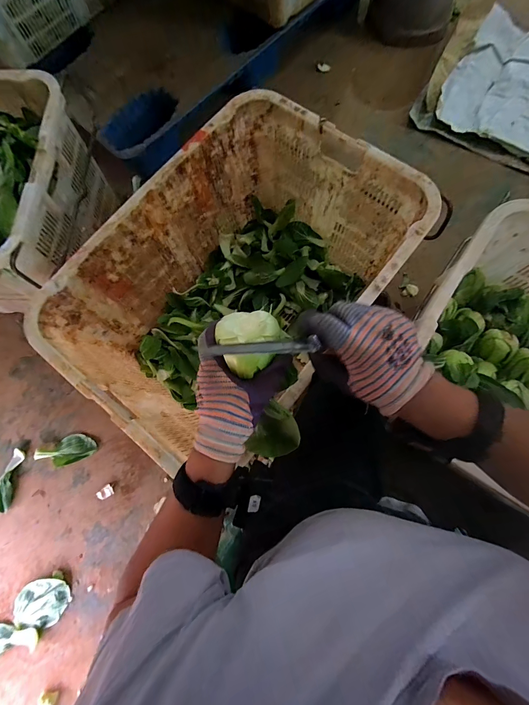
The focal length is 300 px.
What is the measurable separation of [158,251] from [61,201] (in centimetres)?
23.5

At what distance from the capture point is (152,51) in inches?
40.82

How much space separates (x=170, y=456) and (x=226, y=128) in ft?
2.11

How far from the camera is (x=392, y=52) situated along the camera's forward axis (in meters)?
1.09

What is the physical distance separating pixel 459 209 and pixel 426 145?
0.22m

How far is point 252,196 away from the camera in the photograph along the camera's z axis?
793mm

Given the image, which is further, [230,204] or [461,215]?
[461,215]

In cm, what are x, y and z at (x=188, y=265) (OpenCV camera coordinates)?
(-20.8, -23.8, 80.9)

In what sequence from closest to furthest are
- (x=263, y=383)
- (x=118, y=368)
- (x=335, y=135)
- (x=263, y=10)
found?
(x=263, y=383) → (x=335, y=135) → (x=118, y=368) → (x=263, y=10)

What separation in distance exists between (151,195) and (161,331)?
1.092ft

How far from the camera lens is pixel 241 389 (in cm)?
30.0

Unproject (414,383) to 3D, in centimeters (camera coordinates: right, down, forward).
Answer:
(13.7, 2.8, 27.1)

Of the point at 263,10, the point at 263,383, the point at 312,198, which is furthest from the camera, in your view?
the point at 263,10

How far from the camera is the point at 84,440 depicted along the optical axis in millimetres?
814

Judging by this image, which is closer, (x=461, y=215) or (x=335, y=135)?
(x=335, y=135)

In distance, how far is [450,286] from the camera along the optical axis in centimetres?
49.0

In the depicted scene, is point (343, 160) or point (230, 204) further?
point (230, 204)

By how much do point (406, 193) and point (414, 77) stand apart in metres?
0.94

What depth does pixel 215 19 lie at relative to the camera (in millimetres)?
1011

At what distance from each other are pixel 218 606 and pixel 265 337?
0.21m

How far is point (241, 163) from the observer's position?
705 millimetres

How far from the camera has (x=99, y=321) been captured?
650 millimetres

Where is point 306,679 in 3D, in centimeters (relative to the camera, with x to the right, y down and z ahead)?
(2.2, 17.2, 15.7)
